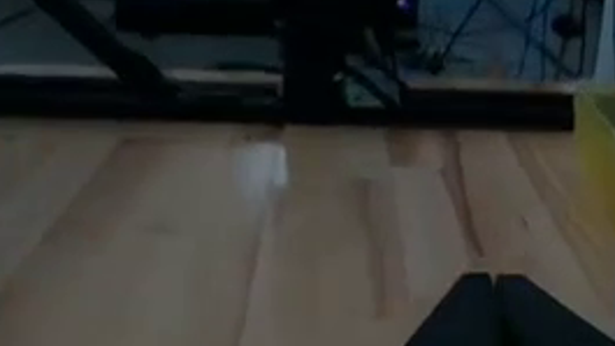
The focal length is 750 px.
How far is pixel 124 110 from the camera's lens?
0.74 metres

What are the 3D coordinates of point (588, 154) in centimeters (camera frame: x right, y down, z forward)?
(22.9, -1.5, 59.2)

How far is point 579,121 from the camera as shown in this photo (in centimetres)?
60.9

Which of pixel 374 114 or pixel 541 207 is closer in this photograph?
pixel 541 207

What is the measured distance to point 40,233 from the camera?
0.52 m

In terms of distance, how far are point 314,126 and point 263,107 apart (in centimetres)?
5.1

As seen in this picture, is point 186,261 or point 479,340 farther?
point 186,261

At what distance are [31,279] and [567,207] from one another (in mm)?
370

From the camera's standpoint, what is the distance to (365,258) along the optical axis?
48.6cm

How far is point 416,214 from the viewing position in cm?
54.5

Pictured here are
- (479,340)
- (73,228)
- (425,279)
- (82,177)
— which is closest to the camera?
(479,340)

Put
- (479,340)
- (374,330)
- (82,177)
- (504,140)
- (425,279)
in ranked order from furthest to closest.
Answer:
(504,140) → (82,177) → (425,279) → (374,330) → (479,340)

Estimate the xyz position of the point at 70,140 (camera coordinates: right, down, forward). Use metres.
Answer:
(-0.201, -0.028, 0.690)

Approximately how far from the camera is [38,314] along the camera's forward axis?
0.43 meters

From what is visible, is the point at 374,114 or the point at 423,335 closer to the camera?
the point at 423,335

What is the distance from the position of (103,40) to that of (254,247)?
31.4 centimetres

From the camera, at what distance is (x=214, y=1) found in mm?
930

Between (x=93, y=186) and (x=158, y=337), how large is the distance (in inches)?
8.41

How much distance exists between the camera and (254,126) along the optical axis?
0.73 meters

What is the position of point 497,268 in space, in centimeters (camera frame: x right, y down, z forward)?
(12.2, 6.1, 47.0)

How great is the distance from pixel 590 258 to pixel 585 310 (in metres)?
0.07

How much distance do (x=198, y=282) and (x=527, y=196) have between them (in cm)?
26.6

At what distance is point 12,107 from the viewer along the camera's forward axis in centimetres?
74.1
